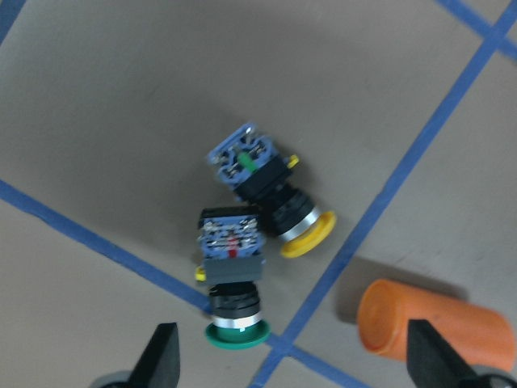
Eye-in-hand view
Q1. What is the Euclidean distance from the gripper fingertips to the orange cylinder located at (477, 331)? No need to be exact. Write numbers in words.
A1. thirteen centimetres

